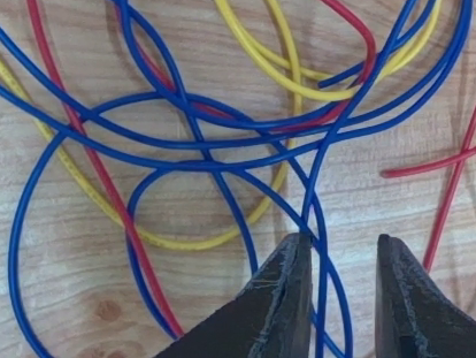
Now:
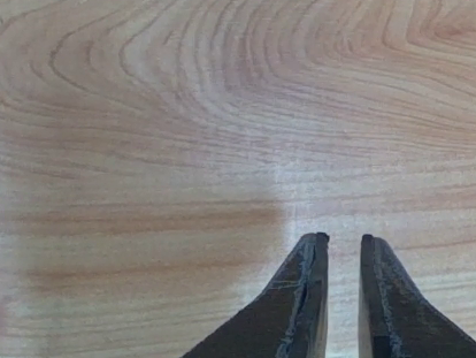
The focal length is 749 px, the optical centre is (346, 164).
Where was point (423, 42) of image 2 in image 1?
out of view
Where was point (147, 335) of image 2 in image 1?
out of view
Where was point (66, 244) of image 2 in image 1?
out of view
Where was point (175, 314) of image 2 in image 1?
out of view
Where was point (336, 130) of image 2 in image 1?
out of view
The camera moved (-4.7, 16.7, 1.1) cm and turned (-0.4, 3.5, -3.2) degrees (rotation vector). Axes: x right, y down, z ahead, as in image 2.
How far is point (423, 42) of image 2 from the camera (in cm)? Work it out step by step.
In image 1: out of view, so can't triangulate
Depth ≈ 18.7 cm
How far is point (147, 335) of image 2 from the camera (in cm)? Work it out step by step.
In image 1: out of view, so can't triangulate
Depth ≈ 16.6 cm
